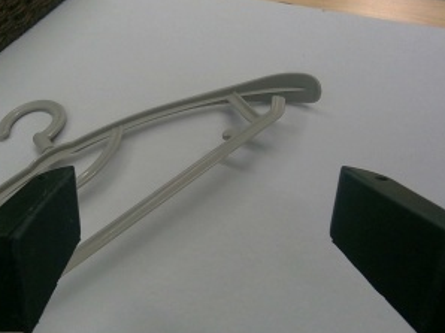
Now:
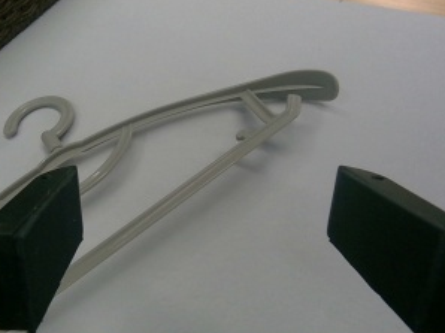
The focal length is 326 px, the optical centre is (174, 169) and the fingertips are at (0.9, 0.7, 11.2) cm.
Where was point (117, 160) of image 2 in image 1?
[107, 160]
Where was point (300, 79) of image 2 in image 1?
[285, 82]
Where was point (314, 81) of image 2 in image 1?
[298, 84]
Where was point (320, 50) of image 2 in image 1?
[304, 55]
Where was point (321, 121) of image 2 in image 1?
[306, 122]
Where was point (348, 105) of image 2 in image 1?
[332, 107]
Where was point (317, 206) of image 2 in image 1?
[304, 204]
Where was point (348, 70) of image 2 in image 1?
[331, 75]
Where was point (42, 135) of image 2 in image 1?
[34, 137]
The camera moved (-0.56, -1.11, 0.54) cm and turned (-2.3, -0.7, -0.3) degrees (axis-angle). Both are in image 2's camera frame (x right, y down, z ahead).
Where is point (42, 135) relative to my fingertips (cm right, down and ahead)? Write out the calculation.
Same point in image 1: (34, 137)
Lens distortion: small
Without the rotation = (34, 137) rotated by (2.3, 0.7, 0.3) degrees = (38, 123)
Shift in y = 123 - 135 = -12 px
Pixels from centre = 123 - 169 = -46 px
Depth = (focal length * move down - pixels from centre * move ahead) / shift = (326 * (-1.11) - (-46) * 0.54) / (-12) = (-361.86 - (-24.84)) / (-12) = -337.02 / (-12) = 28.1 cm
Right of the camera = (x - centre x) * depth / focal length = (42 - 174) * 28.1 / 326 = -11.4 cm
Down from the camera = (y - centre y) * depth / focal length = (135 - 169) * 28.1 / 326 = -2.9 cm
From the fingertips = (right, down, depth) - fingertips = (-11.4, -2.9, 28.1) - (0.9, 0.7, 11.2) = (-12.3, -3.6, 16.9) cm
Between the fingers? no
